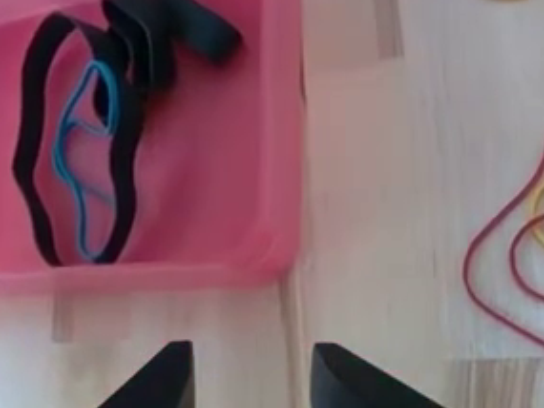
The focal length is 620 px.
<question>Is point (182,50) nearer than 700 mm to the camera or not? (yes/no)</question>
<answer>yes</answer>
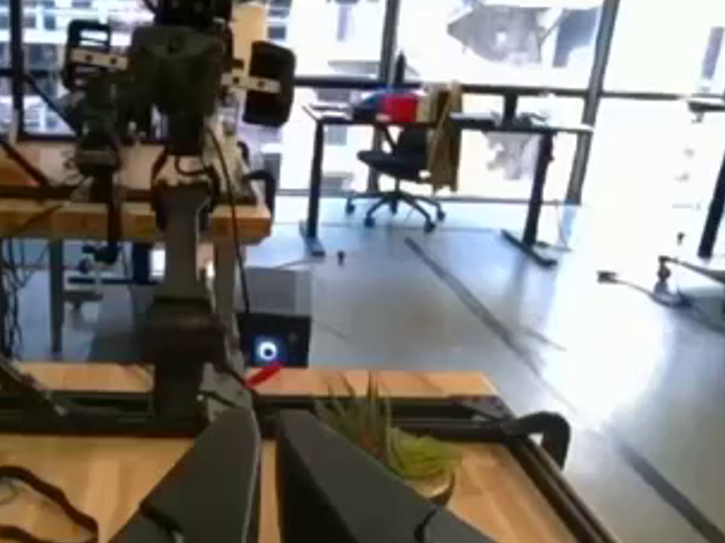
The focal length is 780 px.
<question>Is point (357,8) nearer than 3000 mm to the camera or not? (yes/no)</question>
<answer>no</answer>
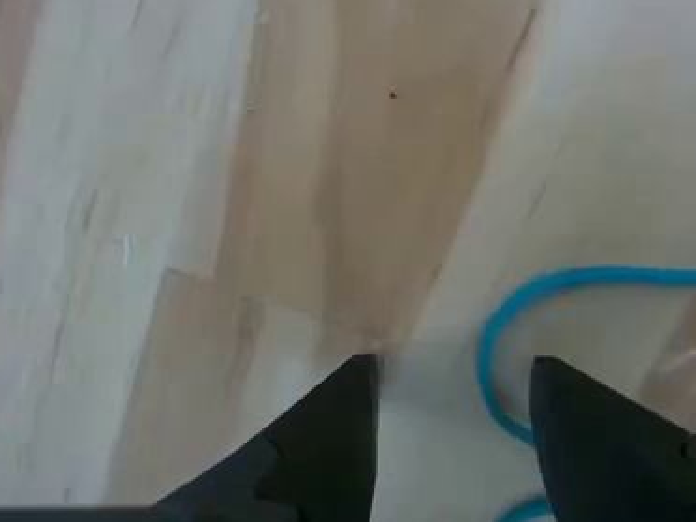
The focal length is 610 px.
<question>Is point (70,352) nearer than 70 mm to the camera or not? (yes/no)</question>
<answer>no</answer>
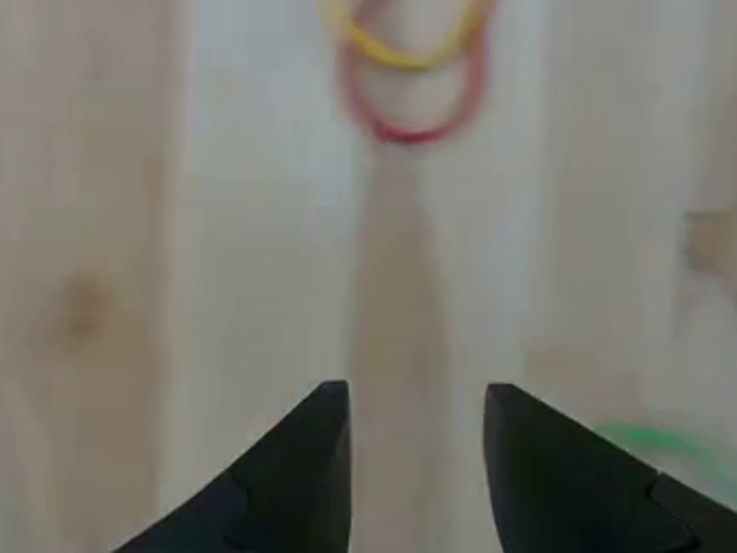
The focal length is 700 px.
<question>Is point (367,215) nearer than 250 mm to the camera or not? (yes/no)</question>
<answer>yes</answer>
